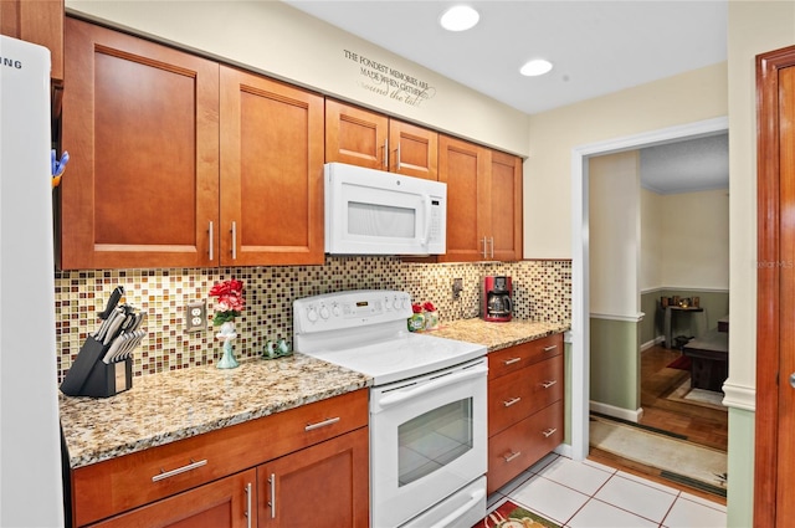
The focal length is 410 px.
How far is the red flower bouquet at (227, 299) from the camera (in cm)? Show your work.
Edge pixels: (227, 279), (226, 323)
Real size ≈ 17.7 cm
Size in the image = √((227 - 226)² + (323 - 279)²) = 44 px
Distance = focal length · real size / size in the image = 410 · 17.7 / 44 = 164.9 cm
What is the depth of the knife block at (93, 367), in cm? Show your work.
Edge pixels: (60, 385), (132, 385)
Real size ≈ 23.7 cm
Size in the image = 132 - 60 = 72 px
Distance = focal length · real size / size in the image = 410 · 23.7 / 72 = 135.0 cm
